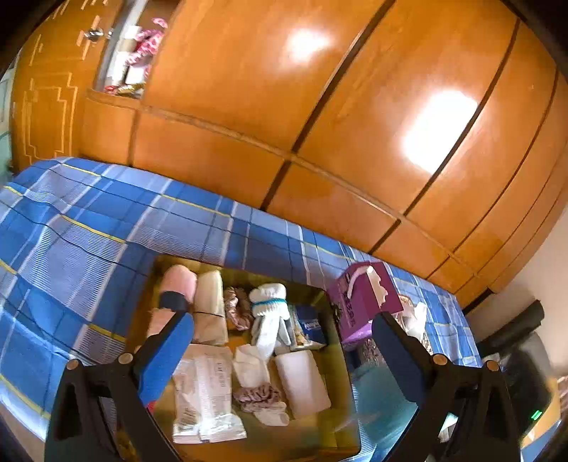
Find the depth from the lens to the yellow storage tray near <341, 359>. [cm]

about 28.4 cm

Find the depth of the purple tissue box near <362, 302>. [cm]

about 28.6 cm

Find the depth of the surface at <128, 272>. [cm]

about 27.5 cm

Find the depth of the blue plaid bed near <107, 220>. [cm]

about 30.8 cm

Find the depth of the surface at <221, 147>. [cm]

about 44.8 cm

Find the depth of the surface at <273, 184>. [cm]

about 52.1 cm

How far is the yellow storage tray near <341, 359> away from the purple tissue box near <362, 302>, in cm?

about 9.1 cm

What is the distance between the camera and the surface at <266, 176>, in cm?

about 50.7 cm

